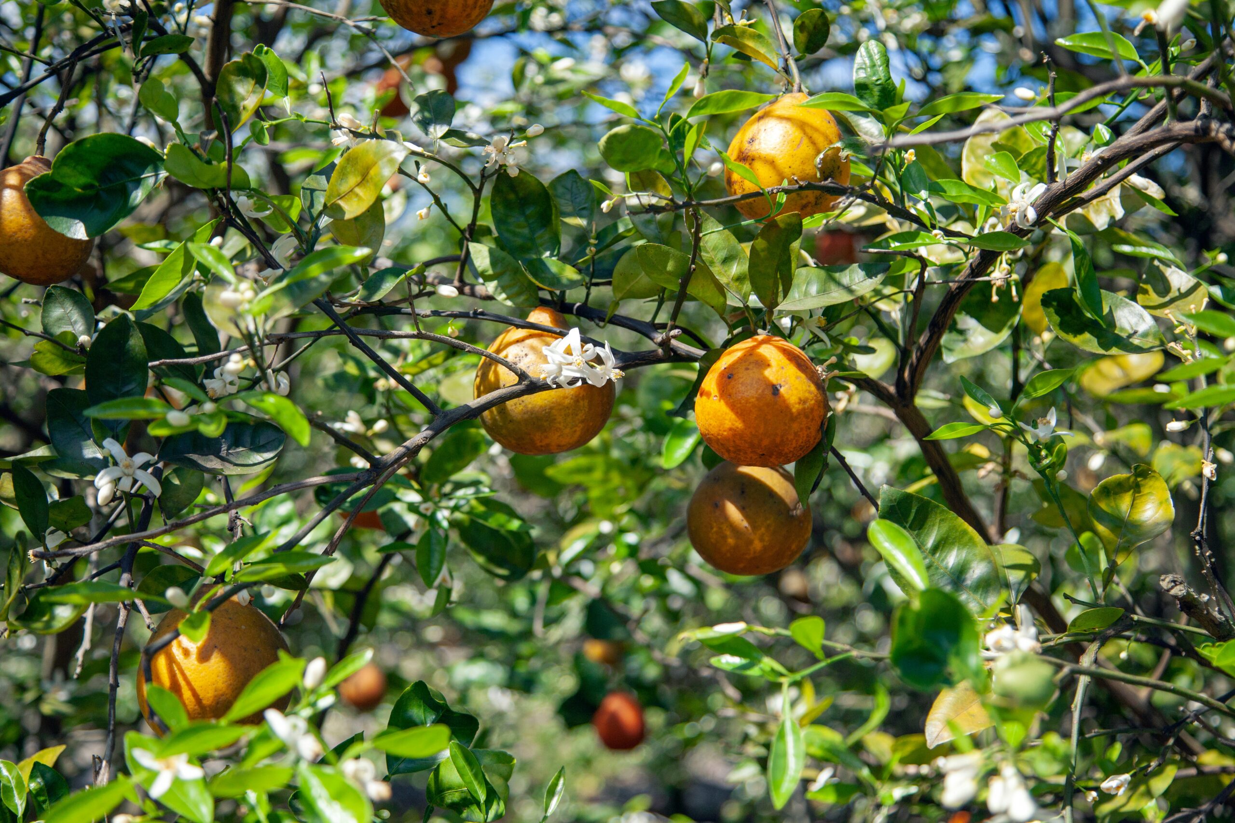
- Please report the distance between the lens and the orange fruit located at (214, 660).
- It's 57.4 centimetres away.
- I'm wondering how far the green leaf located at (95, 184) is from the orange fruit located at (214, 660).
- Just about 23.8 centimetres.
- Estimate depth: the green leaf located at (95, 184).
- Looks like 59.4 centimetres.
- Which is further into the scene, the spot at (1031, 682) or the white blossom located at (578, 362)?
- Probably the white blossom located at (578, 362).
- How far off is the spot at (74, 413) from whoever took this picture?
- Looks like 63.1 centimetres.
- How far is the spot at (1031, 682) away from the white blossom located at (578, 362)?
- Just about 26.5 centimetres.
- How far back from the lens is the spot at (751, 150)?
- Close to 62.7 centimetres.
